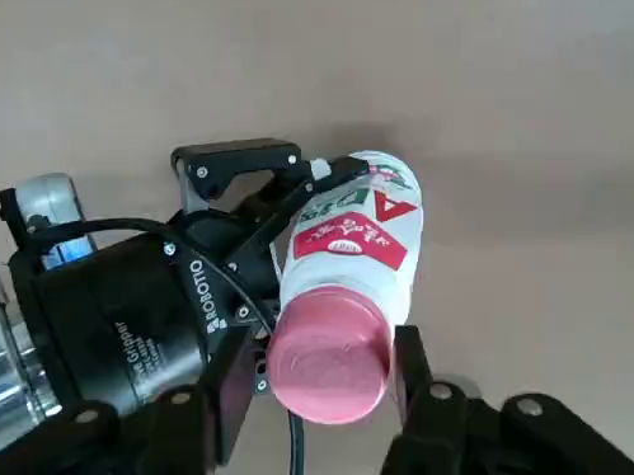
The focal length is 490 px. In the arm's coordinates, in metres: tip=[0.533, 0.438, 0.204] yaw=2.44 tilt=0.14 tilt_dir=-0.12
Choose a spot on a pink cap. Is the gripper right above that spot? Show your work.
Pink cap: at (325, 356)
Going straight down, the gripper lands at: (326, 344)
Gap right in the picture ~ 0.002 m
Gap up in the picture ~ 0.001 m
Picture right, in the arm's axes = (cos(yaw), sin(yaw)) = (cos(2.44), sin(2.44)) = (-0.764, 0.645)
Picture up, in the arm's axes = (-sin(yaw), cos(yaw)) = (-0.645, -0.764)
Move = gap right * picture right + gap up * picture up = 0.002 * (-0.764, 0.645) + 0.001 * (-0.645, -0.764) = (-0.002, 0.001) m
Goal = tip + move = (0.533, 0.438) + (-0.002, 0.001) = (0.531, 0.439) m
Distance to move = sqrt((-0.002)**2 + 0.001**2) = 0.002 m
Lined up (within 0.02 m)? 0.002 < 0.02, so yes
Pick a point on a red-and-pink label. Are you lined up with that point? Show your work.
Red-and-pink label: at (360, 225)
Going straight down, the gripper lands at: (326, 344)
Gap right in the picture ~ 0.005 m
Gap up in the picture ~ 0.024 m
Picture right, in the arm's axes = (cos(yaw), sin(yaw)) = (cos(2.44), sin(2.44)) = (-0.764, 0.645)
Picture up, in the arm's axes = (-sin(yaw), cos(yaw)) = (-0.645, -0.764)
Move = gap right * picture right + gap up * picture up = 0.005 * (-0.764, 0.645) + 0.024 * (-0.645, -0.764) = (-0.019, -0.015) m
Goal = tip + move = (0.533, 0.438) + (-0.019, -0.015) = (0.514, 0.423) m
Distance to move = sqrt((-0.019)**2 + (-0.015)**2) = 0.024 m
Lined up (within 0.02 m)? 0.024 >= 0.02, so no
